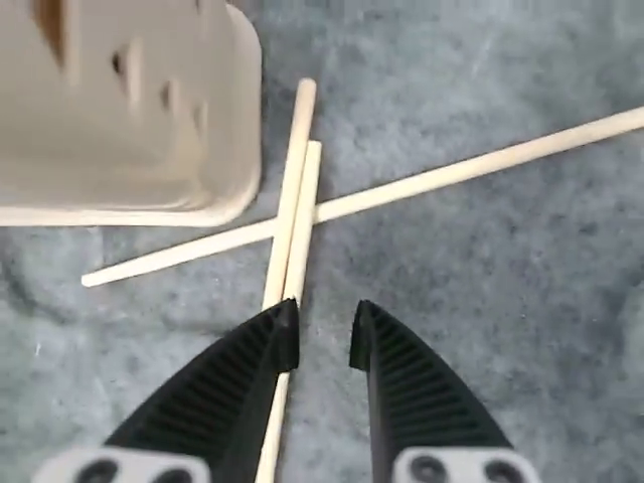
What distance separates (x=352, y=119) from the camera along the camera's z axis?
147 mm

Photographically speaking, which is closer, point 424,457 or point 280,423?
point 424,457

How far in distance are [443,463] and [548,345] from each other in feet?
0.274

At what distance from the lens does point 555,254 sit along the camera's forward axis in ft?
0.467

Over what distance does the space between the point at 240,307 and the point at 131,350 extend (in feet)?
0.135

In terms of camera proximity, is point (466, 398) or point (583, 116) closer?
point (466, 398)

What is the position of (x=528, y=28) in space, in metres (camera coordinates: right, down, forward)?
(0.061, -0.066, 0.141)

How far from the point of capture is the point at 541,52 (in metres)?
0.141

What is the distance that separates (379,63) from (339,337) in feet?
0.294

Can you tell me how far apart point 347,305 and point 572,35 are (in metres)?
0.109

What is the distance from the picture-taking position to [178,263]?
15.3 cm

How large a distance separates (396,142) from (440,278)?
0.046 metres

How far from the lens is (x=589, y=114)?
0.460ft

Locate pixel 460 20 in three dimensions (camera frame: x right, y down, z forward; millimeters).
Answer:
(40, -69, 143)

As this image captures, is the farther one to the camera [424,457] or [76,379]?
[76,379]

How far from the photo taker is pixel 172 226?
15.4 centimetres

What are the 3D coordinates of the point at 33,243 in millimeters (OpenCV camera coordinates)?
(-104, 0, 158)

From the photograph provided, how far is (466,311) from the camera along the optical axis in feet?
0.477

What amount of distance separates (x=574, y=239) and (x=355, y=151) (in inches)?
2.90

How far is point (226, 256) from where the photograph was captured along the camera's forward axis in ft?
0.501

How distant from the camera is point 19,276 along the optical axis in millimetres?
159
